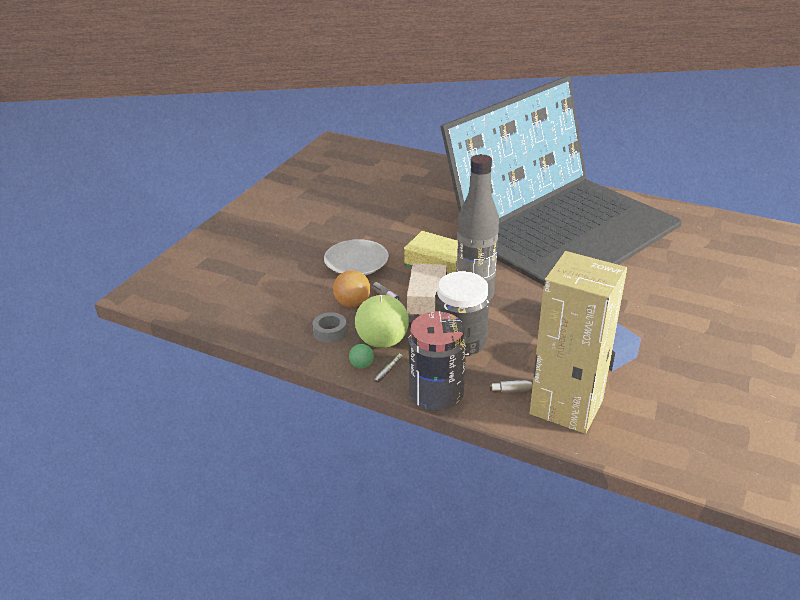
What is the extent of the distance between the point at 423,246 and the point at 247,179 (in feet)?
7.343

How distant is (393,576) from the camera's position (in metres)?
1.792

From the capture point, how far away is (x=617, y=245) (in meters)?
1.329

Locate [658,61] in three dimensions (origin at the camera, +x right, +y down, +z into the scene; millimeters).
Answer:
(1397, -1289, 4272)

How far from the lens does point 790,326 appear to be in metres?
1.164

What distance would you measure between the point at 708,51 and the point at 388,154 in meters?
3.276

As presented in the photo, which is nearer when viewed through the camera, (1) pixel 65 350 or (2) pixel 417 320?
(2) pixel 417 320

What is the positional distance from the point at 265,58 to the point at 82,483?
269.4 cm

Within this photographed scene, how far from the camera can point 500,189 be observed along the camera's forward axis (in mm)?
1384

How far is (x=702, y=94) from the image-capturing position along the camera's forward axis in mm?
4048

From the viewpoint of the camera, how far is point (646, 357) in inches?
43.83

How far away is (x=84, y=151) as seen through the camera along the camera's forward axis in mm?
3626

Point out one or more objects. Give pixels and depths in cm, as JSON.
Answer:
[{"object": "ball", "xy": [351, 288], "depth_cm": 118.3}]

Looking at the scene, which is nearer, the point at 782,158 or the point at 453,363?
the point at 453,363

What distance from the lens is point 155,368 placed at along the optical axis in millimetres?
2389

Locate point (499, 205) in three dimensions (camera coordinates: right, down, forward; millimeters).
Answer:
(175, -166, 1388)

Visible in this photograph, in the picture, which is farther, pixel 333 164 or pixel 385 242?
pixel 333 164

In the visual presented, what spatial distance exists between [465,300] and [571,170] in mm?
551
